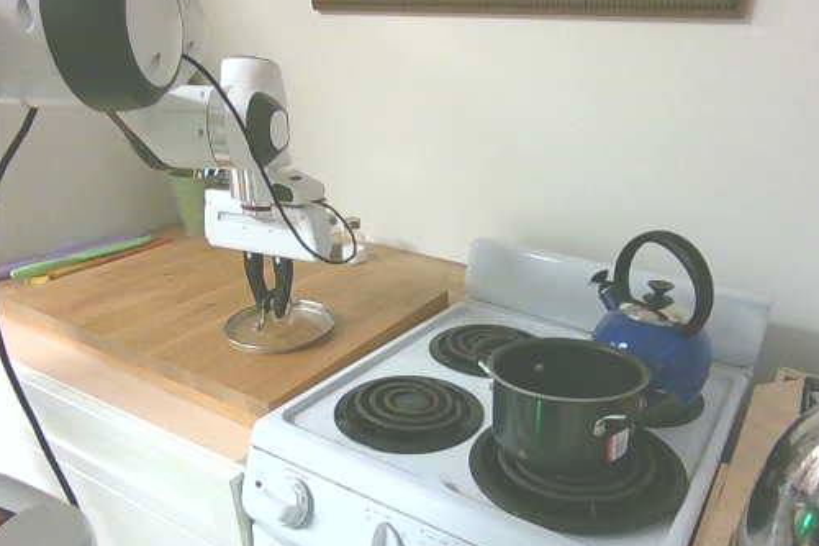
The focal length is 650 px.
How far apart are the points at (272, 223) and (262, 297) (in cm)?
12.5
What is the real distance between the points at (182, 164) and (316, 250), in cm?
19.3
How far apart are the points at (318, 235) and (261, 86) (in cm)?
19.3
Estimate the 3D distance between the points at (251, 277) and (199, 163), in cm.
21.3
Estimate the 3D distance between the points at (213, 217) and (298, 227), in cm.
14.7
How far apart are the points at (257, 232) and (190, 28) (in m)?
0.392
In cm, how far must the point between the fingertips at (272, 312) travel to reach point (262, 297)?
2.6
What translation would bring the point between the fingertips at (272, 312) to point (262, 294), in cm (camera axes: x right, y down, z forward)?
-1.3, -2.6, -0.7
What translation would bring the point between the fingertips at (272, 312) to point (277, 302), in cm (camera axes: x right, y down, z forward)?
1.4, -1.2, -2.5
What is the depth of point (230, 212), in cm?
92.1
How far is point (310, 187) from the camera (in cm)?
86.6
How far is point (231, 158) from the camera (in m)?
0.763
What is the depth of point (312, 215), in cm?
86.3
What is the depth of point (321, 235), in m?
0.881
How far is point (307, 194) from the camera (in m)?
0.854
